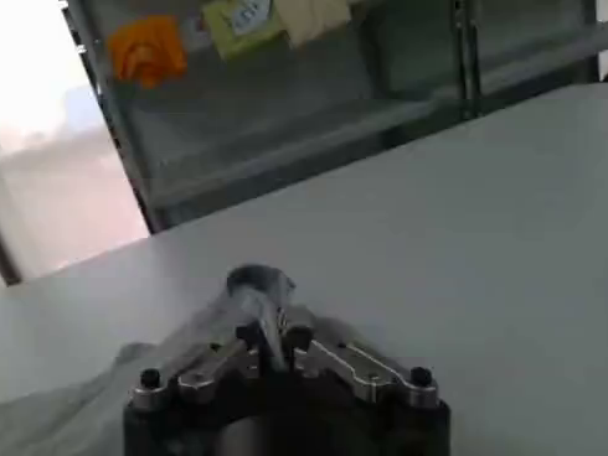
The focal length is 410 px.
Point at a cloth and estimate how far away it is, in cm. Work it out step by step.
Pixel: (145, 46)
Edges: (113, 62), (181, 43)
Span in the image = sqrt((181 - 113)^2 + (62 - 43)^2) = 71 px
Physical span ≈ 17.7 cm
Distance = focal length * physical span / span in the image = 410 * 17.7 / 71 = 102.2 cm
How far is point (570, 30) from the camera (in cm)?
167.4
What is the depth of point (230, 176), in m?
1.154
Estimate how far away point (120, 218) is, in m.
1.723
